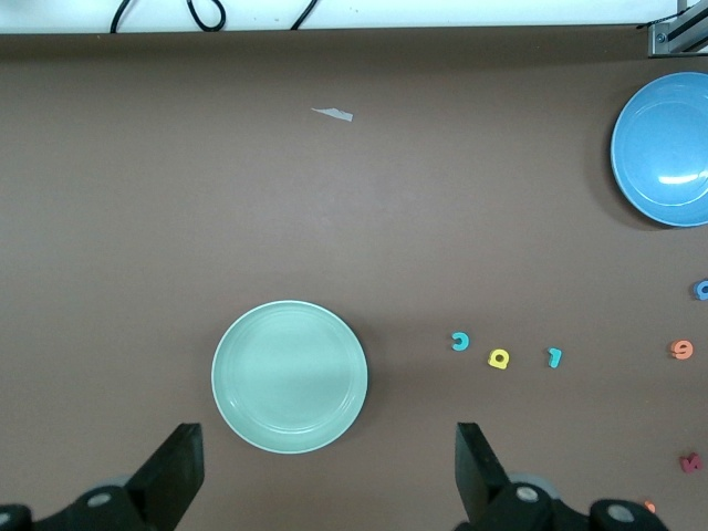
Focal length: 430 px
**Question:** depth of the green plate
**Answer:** 564 mm.

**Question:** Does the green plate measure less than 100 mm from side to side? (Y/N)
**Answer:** N.

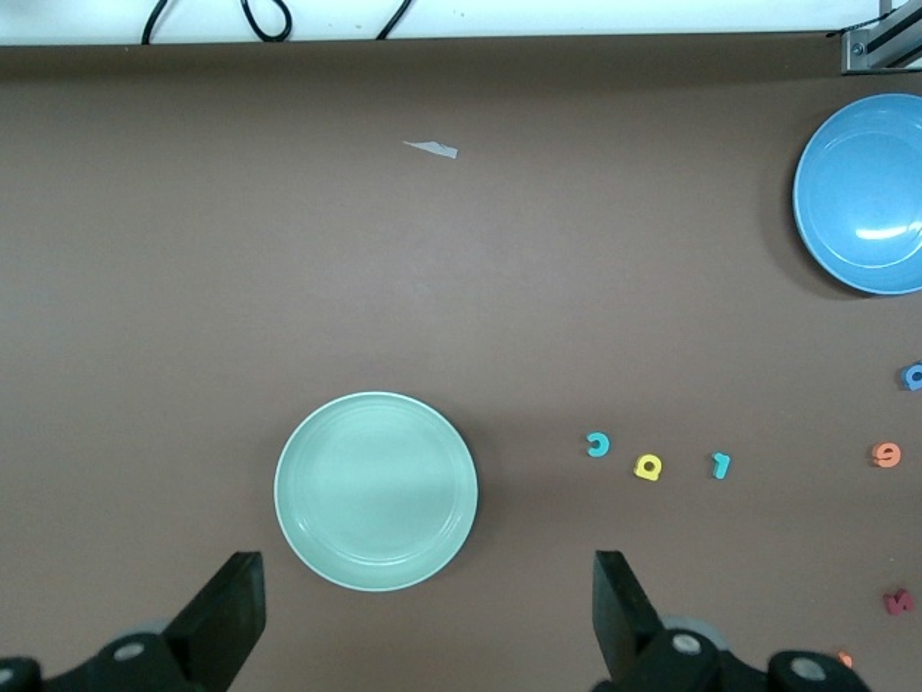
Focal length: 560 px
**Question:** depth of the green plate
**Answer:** 565 mm.

